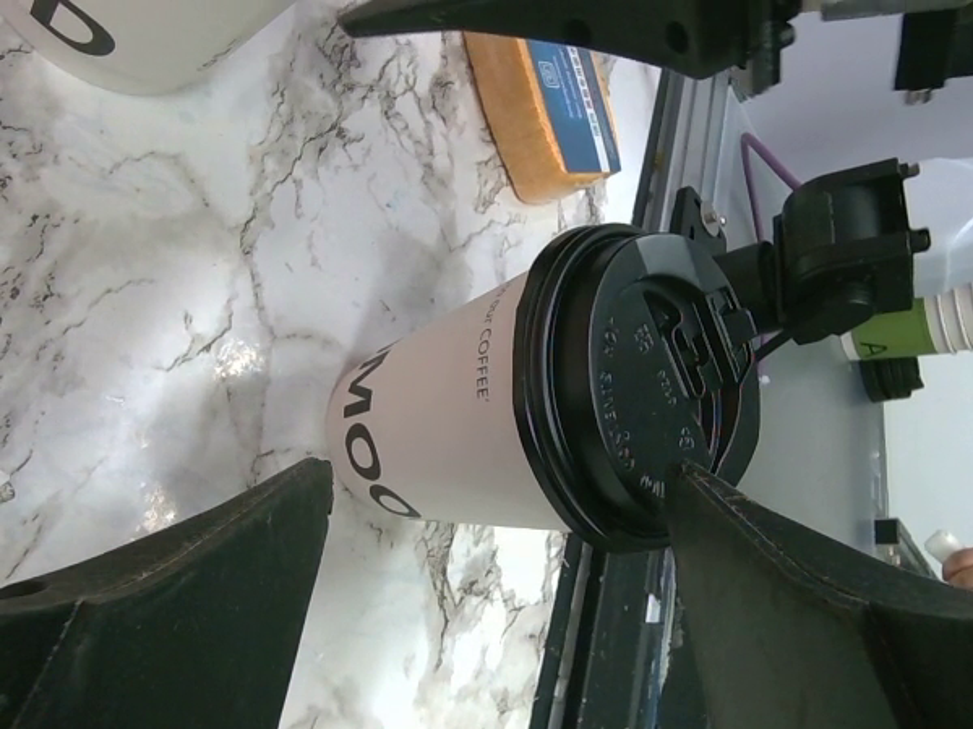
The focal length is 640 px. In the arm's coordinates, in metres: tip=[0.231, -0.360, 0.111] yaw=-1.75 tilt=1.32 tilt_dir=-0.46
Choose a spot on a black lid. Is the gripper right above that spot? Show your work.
Black lid: at (636, 376)
Where the gripper would land: (291, 514)
Error right in the picture ≈ 0.023 m
Error up in the picture ≈ 0.024 m
Picture right, in the arm's axes = (cos(yaw), sin(yaw)) = (cos(-1.75), sin(-1.75)) = (-0.178, -0.984)
Picture up, in the arm's axes = (-sin(yaw), cos(yaw)) = (0.984, -0.178)
Move = error right × picture right + error up × picture up = 0.023 × (-0.178, -0.984) + 0.024 × (0.984, -0.178) = (0.020, -0.027) m
New position = tip + move = (0.231, -0.360) + (0.020, -0.027) = (0.251, -0.387) m
Length of the move = √(0.020² + (-0.027)²) = 0.034 m
Lined up (within 0.02 m)? 0.034 ≥ 0.02, so no
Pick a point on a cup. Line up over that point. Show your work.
Cup: at (542, 409)
Where the gripper would land: (291, 514)
Error right in the picture ≈ 0.001 m
Error up in the picture ≈ 0.013 m
Picture right, in the arm's axes = (cos(yaw), sin(yaw)) = (cos(-1.75), sin(-1.75)) = (-0.178, -0.984)
Picture up, in the arm's axes = (-sin(yaw), cos(yaw)) = (0.984, -0.178)
Move = error right × picture right + error up × picture up = 0.001 × (-0.178, -0.984) + 0.013 × (0.984, -0.178) = (0.013, -0.003) m
New position = tip + move = (0.231, -0.360) + (0.013, -0.003) = (0.244, -0.363) m
Length of the move = √(0.013² + (-0.003)²) = 0.013 m
Lined up already (within 0.02 m)? 0.013 < 0.02, so yes
